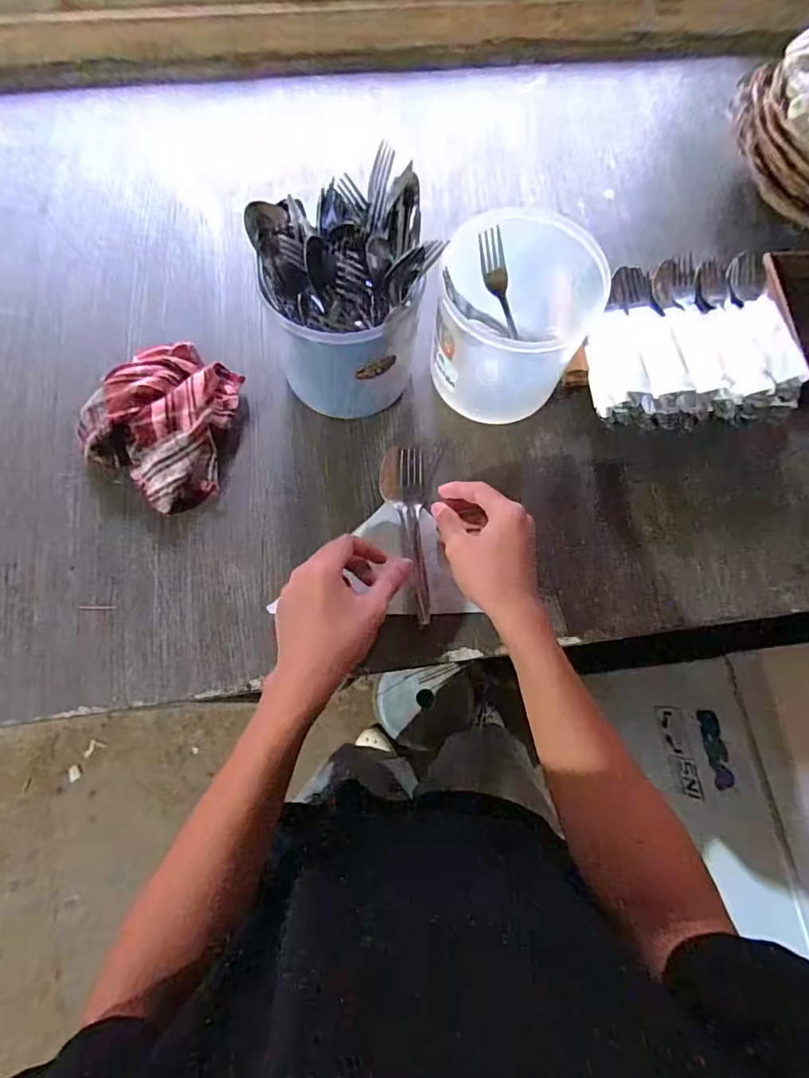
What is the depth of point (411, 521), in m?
0.494
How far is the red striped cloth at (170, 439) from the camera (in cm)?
50.6
